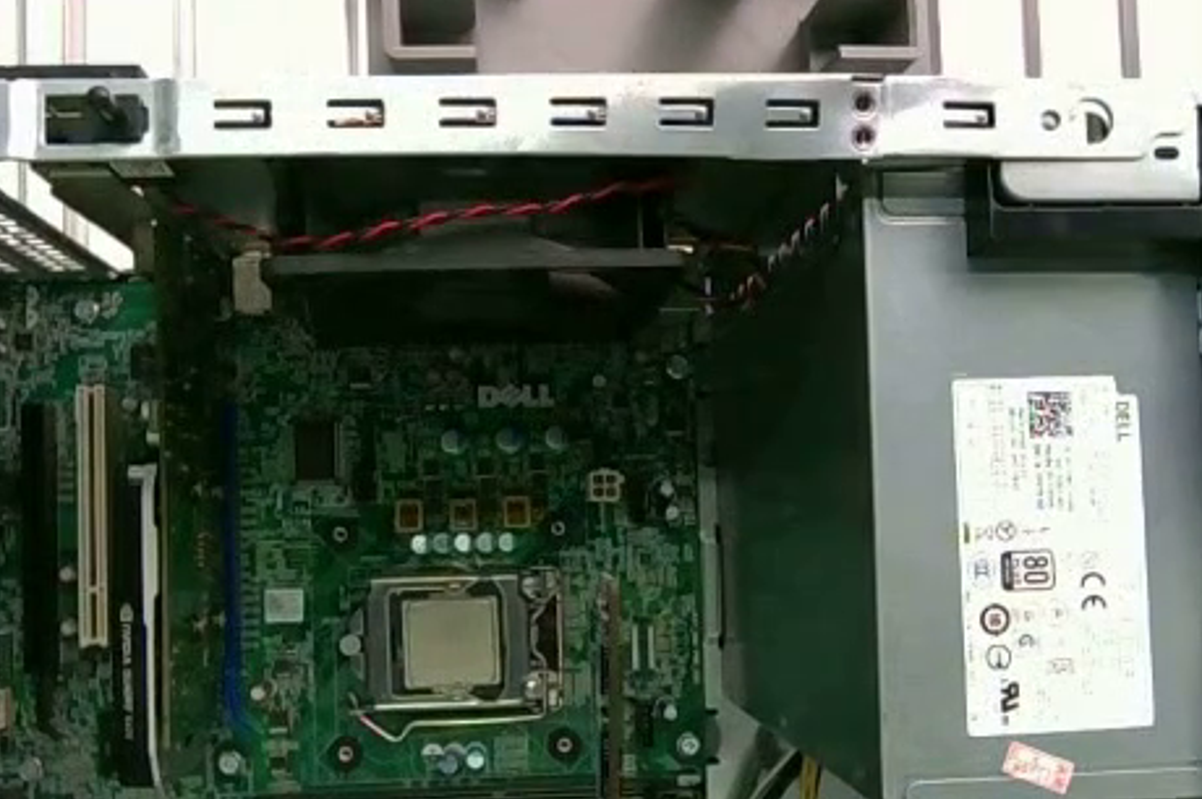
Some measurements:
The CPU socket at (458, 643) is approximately 67 mm in width.
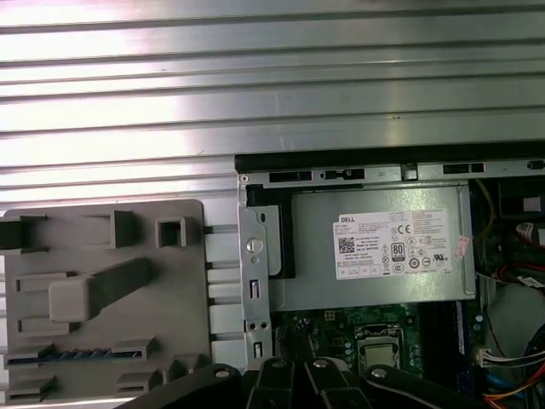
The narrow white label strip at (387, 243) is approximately 42 mm in width.
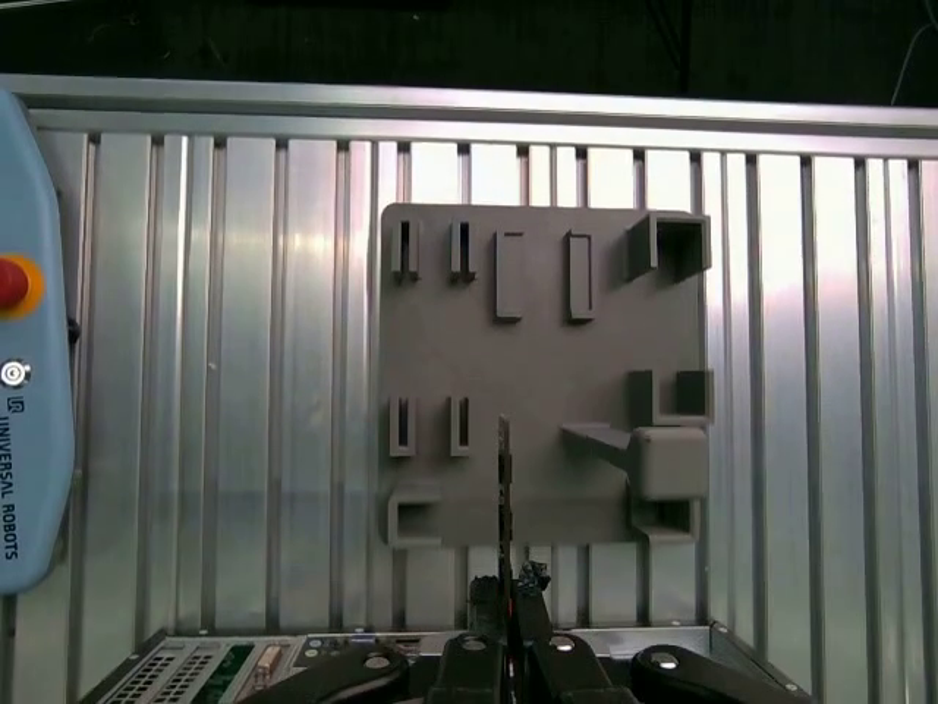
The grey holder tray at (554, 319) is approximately 201 mm in width.
